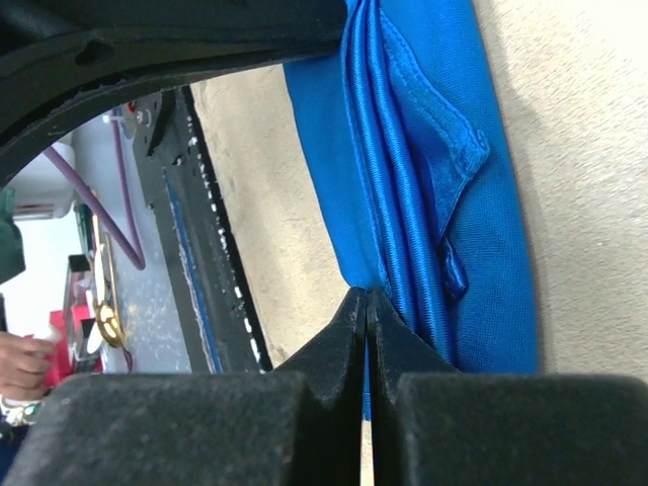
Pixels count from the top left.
Does pixel (20, 151) sit beyond the 0.05 m mark from the camera? Answer in JSON. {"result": true}
Does pixel (581, 365) sit beyond the 0.04 m mark from the camera? Answer in JSON. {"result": true}
Does pixel (270, 160) sit beyond the 0.1 m mark from the camera? Answer in JSON. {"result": true}
Does pixel (379, 249) sit beyond the 0.07 m mark from the camera? Answer in JSON. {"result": true}
Does pixel (312, 284) sit beyond the 0.4 m mark from the camera? Answer in JSON. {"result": false}
Does pixel (226, 118) sit beyond the 0.16 m mark from the camera? Answer in JSON. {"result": true}
I'm wondering how far pixel (312, 284) is from pixel (603, 379). Answer in metres. Round it. Answer in JSON. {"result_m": 0.17}
